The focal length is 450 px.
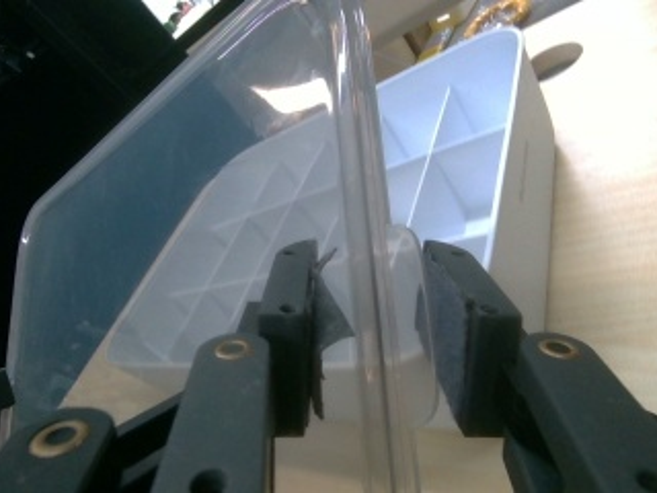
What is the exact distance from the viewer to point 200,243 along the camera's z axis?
0.230m

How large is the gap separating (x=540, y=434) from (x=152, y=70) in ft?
5.401

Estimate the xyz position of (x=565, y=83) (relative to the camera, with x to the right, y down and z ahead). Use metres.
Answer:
(0.177, -0.122, 0.331)

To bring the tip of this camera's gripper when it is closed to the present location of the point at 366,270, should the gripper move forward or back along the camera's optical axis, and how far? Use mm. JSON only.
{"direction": "back", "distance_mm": 25}

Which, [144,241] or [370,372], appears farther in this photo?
[144,241]

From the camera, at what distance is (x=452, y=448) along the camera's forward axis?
0.213 m

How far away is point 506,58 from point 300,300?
0.269 metres

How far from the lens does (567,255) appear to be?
24.1cm

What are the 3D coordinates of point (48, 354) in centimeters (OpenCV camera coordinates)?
(-18.2, 7.0, 28.8)

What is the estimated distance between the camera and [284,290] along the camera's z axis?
0.263 ft

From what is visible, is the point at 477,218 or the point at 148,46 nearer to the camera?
the point at 477,218

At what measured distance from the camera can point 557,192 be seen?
0.272 meters

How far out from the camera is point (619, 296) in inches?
8.32

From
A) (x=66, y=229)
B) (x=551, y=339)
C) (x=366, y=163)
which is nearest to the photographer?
(x=551, y=339)

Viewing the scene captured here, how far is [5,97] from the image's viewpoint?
1.327 meters

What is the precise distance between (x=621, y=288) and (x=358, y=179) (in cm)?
18.3

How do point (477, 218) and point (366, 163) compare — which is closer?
point (366, 163)

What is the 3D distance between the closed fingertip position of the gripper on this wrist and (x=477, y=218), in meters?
0.195

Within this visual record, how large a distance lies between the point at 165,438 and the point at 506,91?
0.302m

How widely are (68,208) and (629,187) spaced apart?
0.332 metres

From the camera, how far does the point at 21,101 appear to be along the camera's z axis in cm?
135.2

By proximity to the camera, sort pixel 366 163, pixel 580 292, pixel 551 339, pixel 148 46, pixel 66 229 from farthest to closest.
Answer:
pixel 148 46
pixel 66 229
pixel 580 292
pixel 366 163
pixel 551 339

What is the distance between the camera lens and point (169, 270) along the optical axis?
239 mm

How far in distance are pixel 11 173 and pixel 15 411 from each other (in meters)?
1.372

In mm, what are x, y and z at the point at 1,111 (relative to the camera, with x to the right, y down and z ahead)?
(-986, -405, 1331)

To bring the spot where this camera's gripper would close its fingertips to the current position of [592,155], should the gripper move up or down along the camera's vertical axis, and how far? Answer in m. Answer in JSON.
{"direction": "up", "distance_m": 0.063}

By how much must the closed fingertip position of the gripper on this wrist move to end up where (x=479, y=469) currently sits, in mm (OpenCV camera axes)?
(59, 94, 88)
